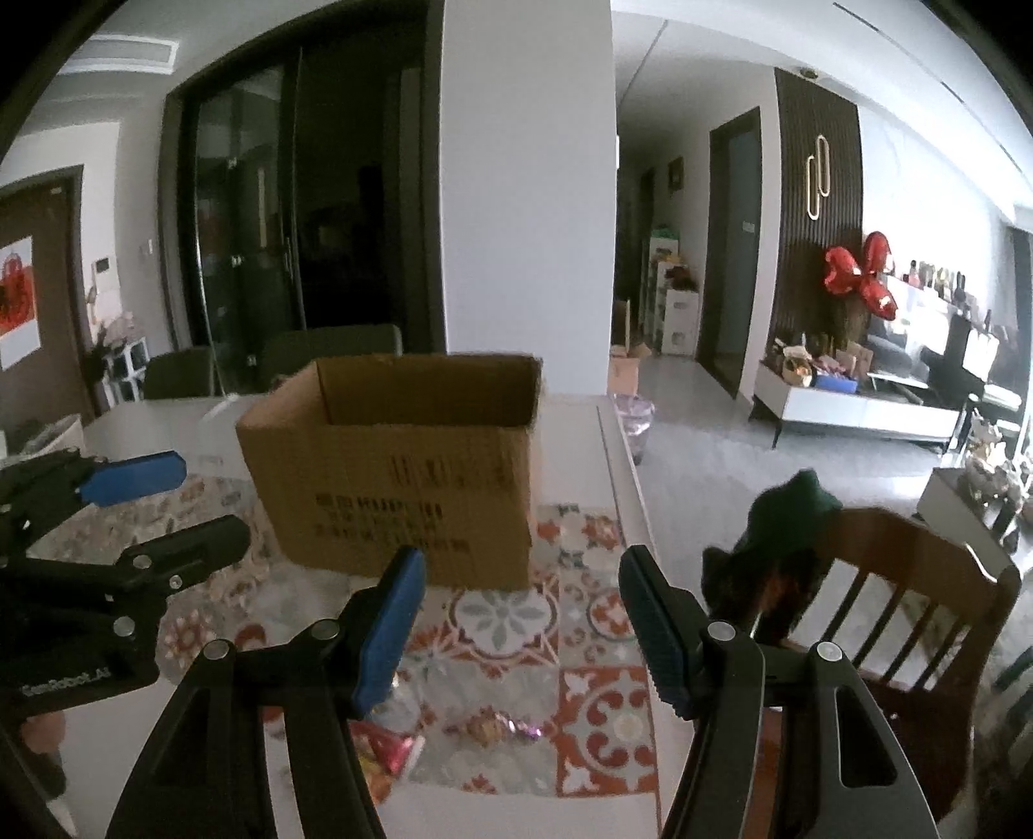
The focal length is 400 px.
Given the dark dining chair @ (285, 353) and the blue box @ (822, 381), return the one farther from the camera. the blue box
